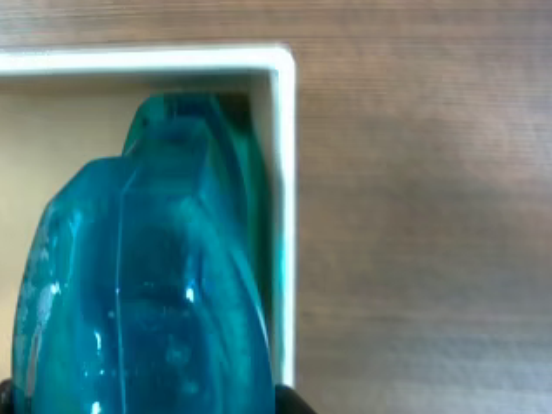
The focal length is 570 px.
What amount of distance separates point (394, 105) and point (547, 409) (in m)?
0.130

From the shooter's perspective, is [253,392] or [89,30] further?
[89,30]

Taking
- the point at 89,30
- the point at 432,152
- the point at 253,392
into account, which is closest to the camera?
the point at 253,392

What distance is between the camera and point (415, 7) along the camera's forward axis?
0.209m

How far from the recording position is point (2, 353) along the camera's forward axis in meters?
0.212

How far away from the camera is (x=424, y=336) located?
0.751 feet

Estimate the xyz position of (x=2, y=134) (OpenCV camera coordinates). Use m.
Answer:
(-0.103, -0.027, 0.198)

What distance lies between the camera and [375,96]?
0.696 feet

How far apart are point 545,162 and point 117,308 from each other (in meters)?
0.188

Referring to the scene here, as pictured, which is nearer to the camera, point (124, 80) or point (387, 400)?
point (124, 80)

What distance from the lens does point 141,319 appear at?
0.078 m

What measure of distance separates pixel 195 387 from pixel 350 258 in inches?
5.79

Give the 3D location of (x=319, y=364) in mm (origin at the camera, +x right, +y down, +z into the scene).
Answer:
(16, 61, 227)

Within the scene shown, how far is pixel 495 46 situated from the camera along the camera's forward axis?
0.214 metres

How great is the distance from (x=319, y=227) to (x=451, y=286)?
5.4 cm

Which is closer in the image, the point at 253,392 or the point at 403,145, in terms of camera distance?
the point at 253,392

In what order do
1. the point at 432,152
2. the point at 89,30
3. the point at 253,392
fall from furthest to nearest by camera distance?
1. the point at 432,152
2. the point at 89,30
3. the point at 253,392

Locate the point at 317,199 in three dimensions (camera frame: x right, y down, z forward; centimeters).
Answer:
(1.4, -0.3, 21.6)

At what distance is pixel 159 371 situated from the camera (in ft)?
0.253

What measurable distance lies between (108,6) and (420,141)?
0.402ft

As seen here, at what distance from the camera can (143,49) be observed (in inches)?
7.88

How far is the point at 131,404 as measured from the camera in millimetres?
74

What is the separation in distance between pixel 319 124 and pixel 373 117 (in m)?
0.019
